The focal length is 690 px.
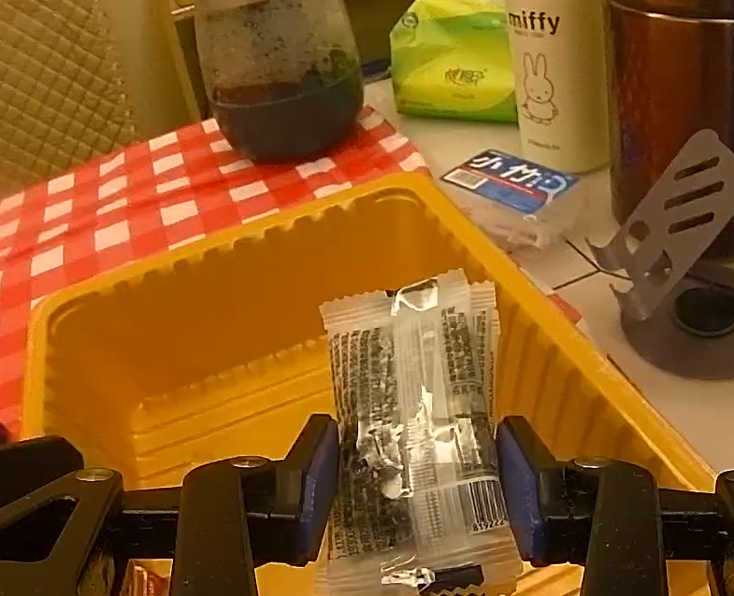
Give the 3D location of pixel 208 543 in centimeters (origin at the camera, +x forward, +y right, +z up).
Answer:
(7.6, -1.8, -2.8)

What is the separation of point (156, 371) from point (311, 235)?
10.6 cm

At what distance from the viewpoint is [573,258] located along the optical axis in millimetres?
385

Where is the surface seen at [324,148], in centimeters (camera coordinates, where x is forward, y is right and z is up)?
(54.2, -3.4, 11.7)

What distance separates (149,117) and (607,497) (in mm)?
1421

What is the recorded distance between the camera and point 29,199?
0.614 m

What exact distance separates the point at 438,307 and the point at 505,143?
38.3 cm

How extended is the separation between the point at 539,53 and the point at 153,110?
1.122 meters

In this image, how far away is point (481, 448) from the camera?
0.134 metres

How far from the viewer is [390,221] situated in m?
0.356

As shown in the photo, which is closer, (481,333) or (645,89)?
(481,333)

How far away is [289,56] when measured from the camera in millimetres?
491

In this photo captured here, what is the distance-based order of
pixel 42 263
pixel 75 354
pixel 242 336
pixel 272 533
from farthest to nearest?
pixel 42 263 → pixel 242 336 → pixel 75 354 → pixel 272 533

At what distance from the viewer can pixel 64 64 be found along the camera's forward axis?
107.8 centimetres

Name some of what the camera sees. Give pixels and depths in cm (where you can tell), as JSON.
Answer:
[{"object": "brown flask", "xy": [705, 58], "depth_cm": 29.9}, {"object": "phone stand", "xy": [686, 226], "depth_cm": 28.3}, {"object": "clear packet", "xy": [415, 413]}]

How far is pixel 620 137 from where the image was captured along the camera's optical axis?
1.227 ft

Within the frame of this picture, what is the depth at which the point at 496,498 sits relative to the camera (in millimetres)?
127

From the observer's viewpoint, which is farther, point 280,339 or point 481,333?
point 280,339
